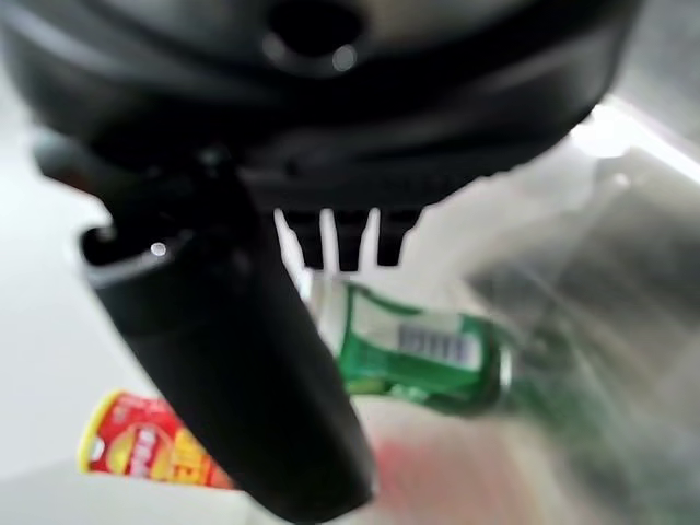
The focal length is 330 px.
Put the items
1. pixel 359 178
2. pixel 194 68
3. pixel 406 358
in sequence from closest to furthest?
pixel 194 68, pixel 359 178, pixel 406 358

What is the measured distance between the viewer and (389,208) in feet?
0.29

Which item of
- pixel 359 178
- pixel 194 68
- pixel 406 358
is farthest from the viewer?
pixel 406 358

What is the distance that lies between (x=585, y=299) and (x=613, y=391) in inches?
1.84

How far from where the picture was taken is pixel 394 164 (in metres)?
0.06

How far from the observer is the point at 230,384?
0.06 m

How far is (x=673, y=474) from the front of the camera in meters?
0.14

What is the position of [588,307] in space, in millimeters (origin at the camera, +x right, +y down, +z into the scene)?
(127, 18, 176)

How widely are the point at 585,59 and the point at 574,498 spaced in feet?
0.62

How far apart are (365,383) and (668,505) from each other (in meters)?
0.14

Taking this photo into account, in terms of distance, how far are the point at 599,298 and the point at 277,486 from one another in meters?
0.18

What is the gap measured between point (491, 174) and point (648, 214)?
0.16m

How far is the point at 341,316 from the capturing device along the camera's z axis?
13.8 cm

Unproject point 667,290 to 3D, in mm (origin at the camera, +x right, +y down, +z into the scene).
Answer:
(150, 8, 155)

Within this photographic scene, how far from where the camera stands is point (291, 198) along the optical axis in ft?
0.26

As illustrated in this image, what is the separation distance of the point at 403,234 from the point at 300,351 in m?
0.08

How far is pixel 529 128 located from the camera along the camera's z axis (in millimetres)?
56

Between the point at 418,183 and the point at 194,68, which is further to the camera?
the point at 418,183

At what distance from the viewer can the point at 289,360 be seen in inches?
2.55

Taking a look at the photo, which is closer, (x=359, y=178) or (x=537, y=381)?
(x=359, y=178)

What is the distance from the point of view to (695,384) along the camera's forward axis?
0.462ft

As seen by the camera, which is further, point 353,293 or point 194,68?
point 353,293

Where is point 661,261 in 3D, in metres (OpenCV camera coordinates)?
(0.151, -0.006, 0.160)
